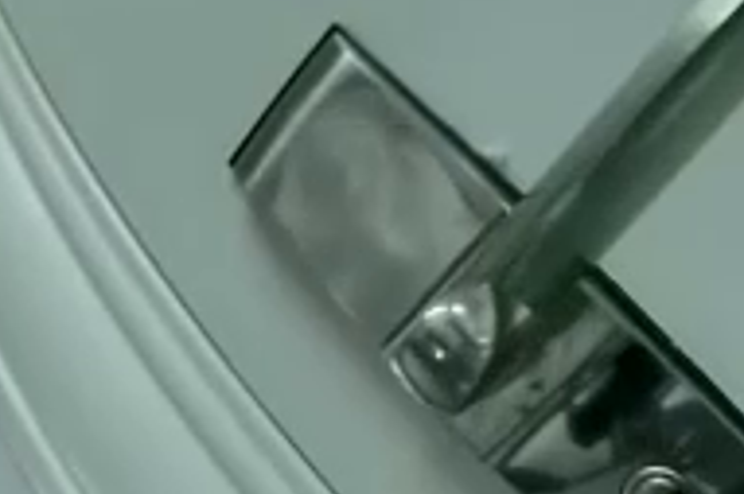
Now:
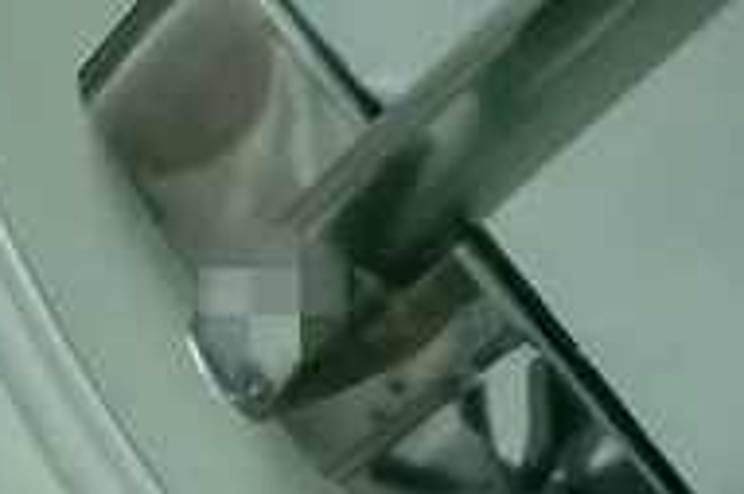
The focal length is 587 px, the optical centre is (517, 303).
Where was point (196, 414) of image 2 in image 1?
[369, 426]
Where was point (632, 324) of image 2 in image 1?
[716, 320]
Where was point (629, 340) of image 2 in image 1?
[714, 332]
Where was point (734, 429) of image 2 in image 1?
out of view
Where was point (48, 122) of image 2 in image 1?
[203, 203]
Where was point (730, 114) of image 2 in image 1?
out of view
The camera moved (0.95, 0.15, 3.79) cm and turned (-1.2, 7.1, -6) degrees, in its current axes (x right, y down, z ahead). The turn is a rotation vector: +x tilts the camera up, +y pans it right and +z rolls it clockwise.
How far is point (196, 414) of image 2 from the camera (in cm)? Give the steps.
Match in image 1: (369, 426)
Lens distortion: too large to triangulate
Depth ≈ 15.3 cm
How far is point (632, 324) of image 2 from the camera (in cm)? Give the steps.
Match in image 1: (716, 320)
Lens distortion: small
Without the rotation = (716, 320) rotated by (1.2, -7.1, 6) degrees = (636, 324)
Shift in x = 636 - 632 = 4 px, too small to triangulate
Depth ≈ 13.4 cm
